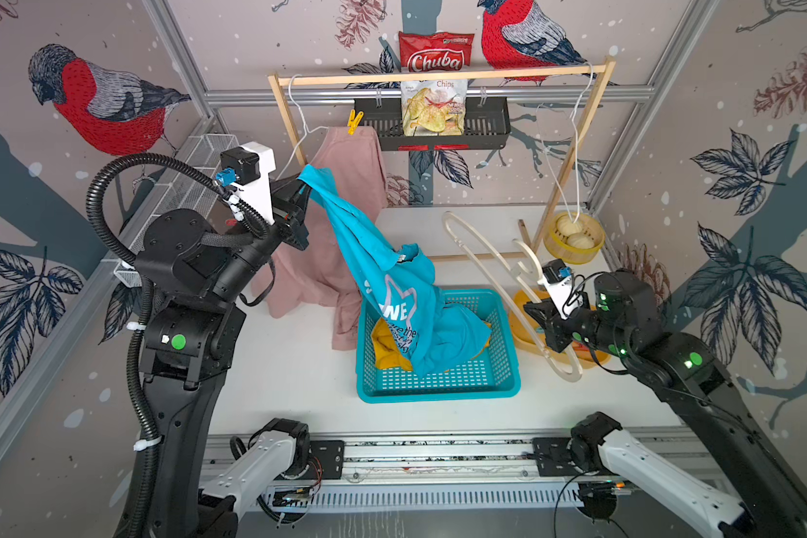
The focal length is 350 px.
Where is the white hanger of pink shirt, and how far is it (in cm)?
(290, 78), 61.0 cm
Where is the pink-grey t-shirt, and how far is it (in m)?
(324, 277), 0.911 m
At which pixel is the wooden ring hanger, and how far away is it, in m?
(527, 269), 0.609 m
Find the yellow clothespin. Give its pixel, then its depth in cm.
(354, 119), 78.2 cm
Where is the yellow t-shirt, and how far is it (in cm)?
(389, 355), 85.7 cm
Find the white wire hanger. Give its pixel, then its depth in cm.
(540, 105), 102.1 cm
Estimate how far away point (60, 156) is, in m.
0.59
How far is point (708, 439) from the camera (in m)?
0.43
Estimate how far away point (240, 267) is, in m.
0.41
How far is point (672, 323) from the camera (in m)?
0.92
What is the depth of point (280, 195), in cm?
44.1
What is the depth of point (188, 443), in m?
0.42
